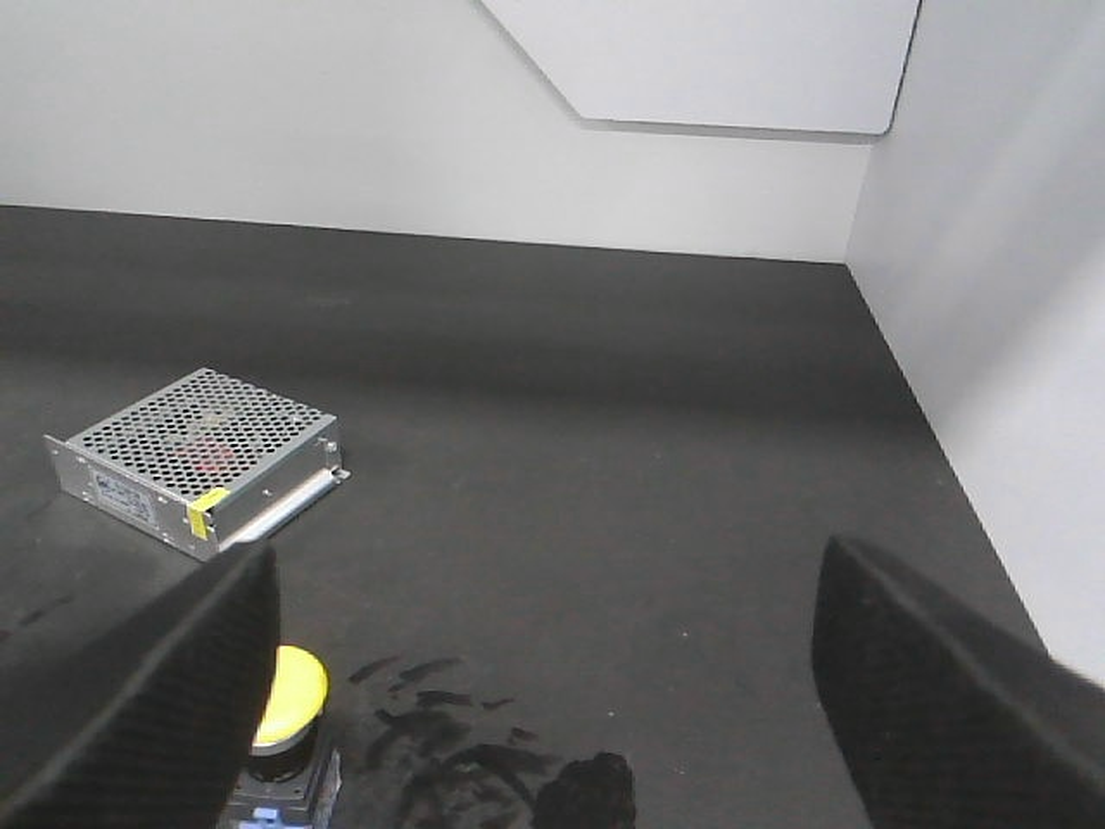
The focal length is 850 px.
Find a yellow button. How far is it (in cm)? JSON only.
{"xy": [301, 683], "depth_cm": 29.8}
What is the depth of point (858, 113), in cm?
71.9
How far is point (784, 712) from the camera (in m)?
0.38
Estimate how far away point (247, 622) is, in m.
0.11
